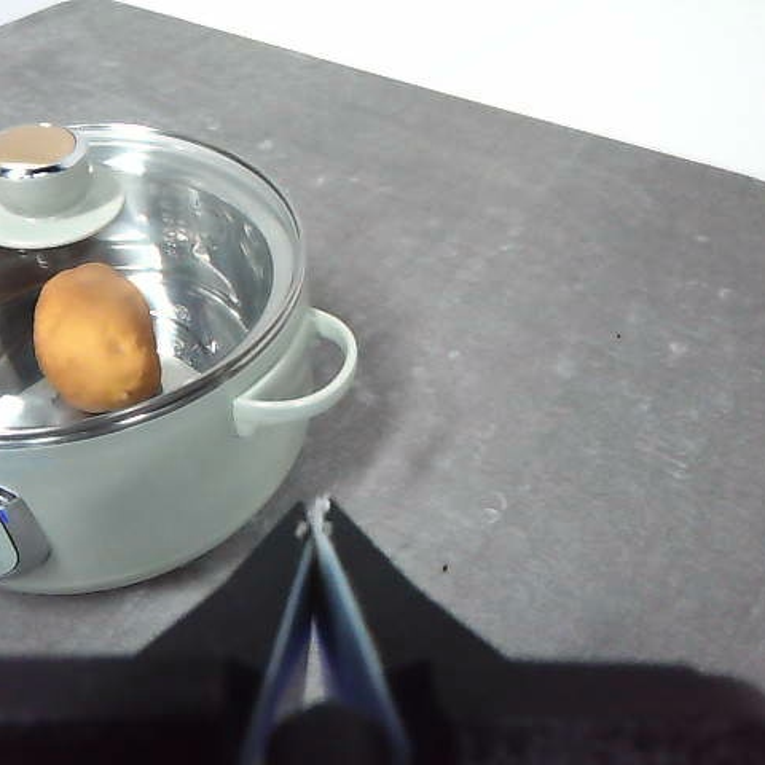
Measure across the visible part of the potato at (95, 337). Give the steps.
True size ~ 5.9 cm
Endpoints: (36, 349), (152, 326)
Size in the image = sqrt((152 - 36)**2 + (349 - 326)**2) = 118 px
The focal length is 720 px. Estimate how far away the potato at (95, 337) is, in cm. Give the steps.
Distance from the camera = focal length * true size / size in the image = 720 * 5.9 / 118 = 36.0 cm
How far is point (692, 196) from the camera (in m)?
0.65
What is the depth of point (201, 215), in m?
0.42
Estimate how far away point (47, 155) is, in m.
0.31
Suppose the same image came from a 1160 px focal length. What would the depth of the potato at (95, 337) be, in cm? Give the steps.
Distance from the camera = focal length * true size / size in the image = 1160 * 5.9 / 118 = 58.0 cm
